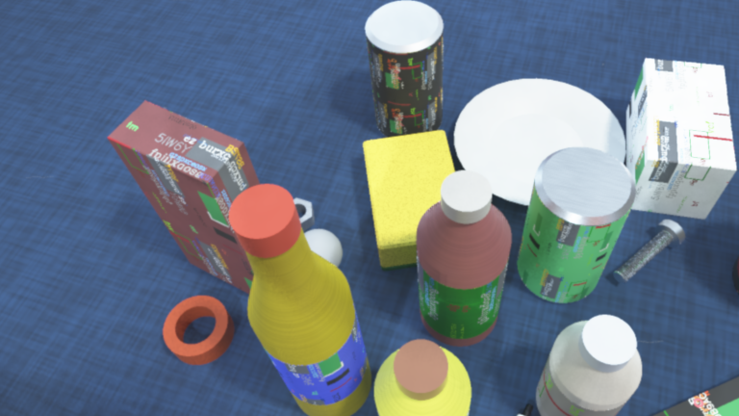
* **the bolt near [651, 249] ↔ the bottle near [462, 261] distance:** 20 cm.
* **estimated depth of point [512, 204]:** 55 cm.
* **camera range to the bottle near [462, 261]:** 38 cm.
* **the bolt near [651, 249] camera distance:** 49 cm.
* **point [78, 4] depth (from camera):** 77 cm.
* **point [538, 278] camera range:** 47 cm.
